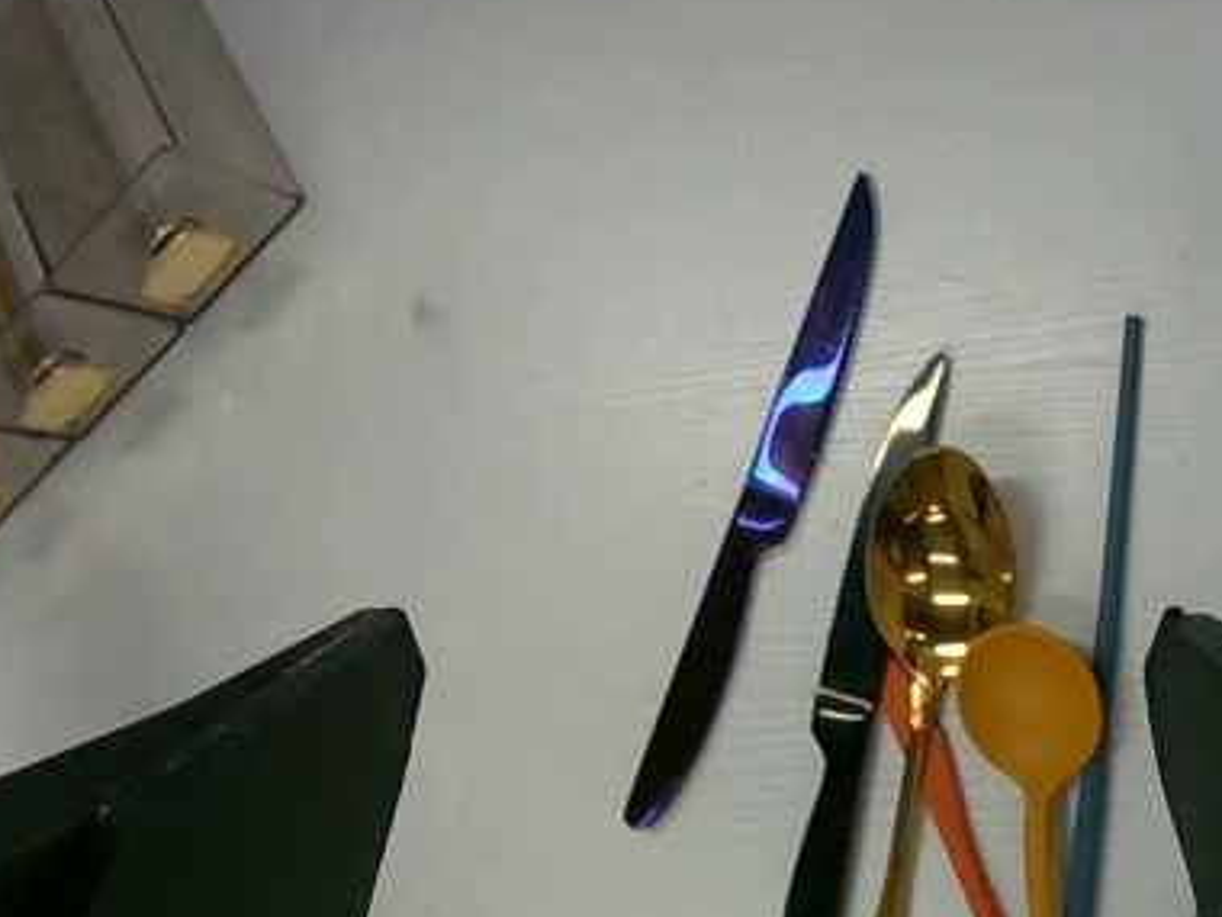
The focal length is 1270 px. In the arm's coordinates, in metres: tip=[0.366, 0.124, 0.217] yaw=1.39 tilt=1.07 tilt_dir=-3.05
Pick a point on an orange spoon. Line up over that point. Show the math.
Orange spoon: pixel (1033, 703)
Spot straight below the gripper: (1134, 646)
Error right in the image ≈ -0.025 m
Error up in the image ≈ -0.015 m
Image right, in the arm's axes = (cos(yaw), sin(yaw)) = (cos(1.39), sin(1.39)) = (0.180, 0.984)
Image up, in the arm's axes = (-sin(yaw), cos(yaw)) = (-0.984, 0.180)
Move = error right * image right + error up * image up = -0.025 * (0.180, 0.984) + (-0.015) * (-0.984, 0.180) = (0.010, -0.027) m
New position = tip + move = (0.366, 0.124) + (0.010, -0.027) = (0.376, 0.097) m
Length of the move = sqrt(0.010^2 + (-0.027)^2) = 0.029 m
Already lined up (within 0.02 m)? 0.029 >= 0.02, so no
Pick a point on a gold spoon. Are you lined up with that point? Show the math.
Gold spoon: pixel (937, 567)
Spot straight below the gripper: (1134, 646)
Error right in the image ≈ -0.047 m
Error up in the image ≈ 0.021 m
Image right, in the arm's axes = (cos(yaw), sin(yaw)) = (cos(1.39), sin(1.39)) = (0.180, 0.984)
Image up, in the arm's axes = (-sin(yaw), cos(yaw)) = (-0.984, 0.180)
Move = error right * image right + error up * image up = -0.047 * (0.180, 0.984) + 0.021 * (-0.984, 0.180) = (-0.029, -0.042) m
New position = tip + move = (0.366, 0.124) + (-0.029, -0.042) = (0.337, 0.082) m
Length of the move = sqrt((-0.029)^2 + (-0.042)^2) = 0.051 m
Lined up (within 0.02 m)? 0.051 >= 0.02, so no
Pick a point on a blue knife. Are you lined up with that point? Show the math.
Blue knife: pixel (760, 503)
Spot straight below the gripper: (1134, 646)
Error right in the image ≈ -0.111 m
Error up in the image ≈ 0.044 m
Image right, in the arm's axes = (cos(yaw), sin(yaw)) = (cos(1.39), sin(1.39)) = (0.180, 0.984)
Image up, in the arm's axes = (-sin(yaw), cos(yaw)) = (-0.984, 0.180)
Move = error right * image right + error up * image up = -0.111 * (0.180, 0.984) + 0.044 * (-0.984, 0.180) = (-0.063, -0.101) m
New position = tip + move = (0.366, 0.124) + (-0.063, -0.101) = (0.303, 0.023) m
Length of the move = sqrt((-0.063)^2 + (-0.101)^2) = 0.119 m
Lined up (within 0.02 m)? 0.119 >= 0.02, so no
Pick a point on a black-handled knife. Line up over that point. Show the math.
Black-handled knife: pixel (824, 822)
Spot straight below the gripper: (1134, 646)
Error right in the image ≈ -0.089 m
Error up in the image ≈ -0.050 m
Image right, in the arm's axes = (cos(yaw), sin(yaw)) = (cos(1.39), sin(1.39)) = (0.180, 0.984)
Image up, in the arm's axes = (-sin(yaw), cos(yaw)) = (-0.984, 0.180)
Move = error right * image right + error up * image up = -0.089 * (0.180, 0.984) + (-0.050) * (-0.984, 0.180) = (0.033, -0.097) m
New position = tip + move = (0.366, 0.124) + (0.033, -0.097) = (0.399, 0.027) m
Length of the move = sqrt(0.033^2 + (-0.097)^2) = 0.102 m
Already lined up (within 0.02 m)? 0.102 >= 0.02, so no
